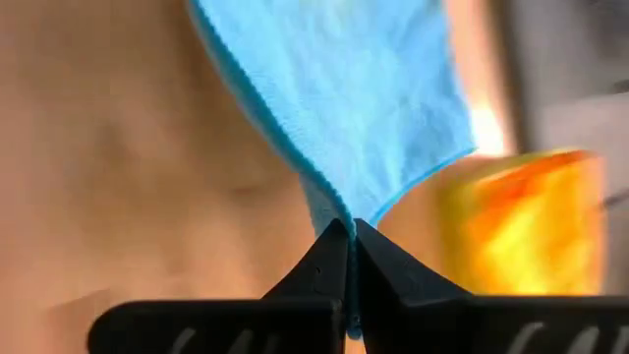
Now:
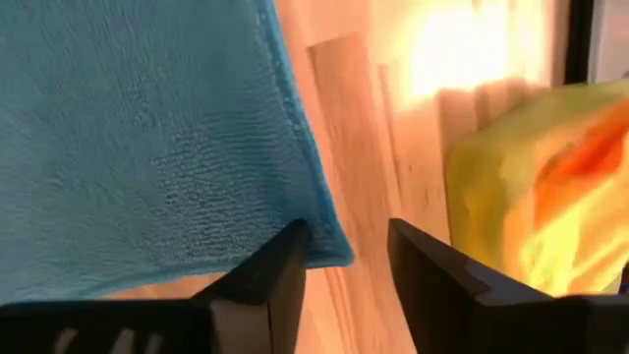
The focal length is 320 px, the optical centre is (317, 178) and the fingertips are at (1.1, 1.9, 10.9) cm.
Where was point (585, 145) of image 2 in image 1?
[511, 184]
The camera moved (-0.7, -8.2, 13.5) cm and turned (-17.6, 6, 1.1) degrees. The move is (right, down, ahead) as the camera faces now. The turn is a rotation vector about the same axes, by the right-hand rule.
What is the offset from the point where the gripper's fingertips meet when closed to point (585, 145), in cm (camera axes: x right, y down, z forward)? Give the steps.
Same point in image 1: (511, 184)
Lens distortion: small
With the camera's turn undone = (511, 184) rotated by (17.6, -6, -1.1) degrees = (474, 82)
Parallax in x = 474 - 585 = -111 px
Pixels from centre = 474 - 317 = 157 px
Depth = (focal length * move right - pixels from centre * move ahead) / parallax = (320 * (-0.7) - 157 * 13.5) / (-111) = (-224 - 2119.5) / (-111) = -2343.5 / (-111) = 21.1 cm
Right of the camera ≈ 17.9 cm
Down from the camera ≈ -2.2 cm
Offset = (right, down, depth) - fingertips = (17.9, -2.2, 21.1) - (1.1, 1.9, 10.9) = (16.8, -4.1, 10.2) cm
Between the fingers? no
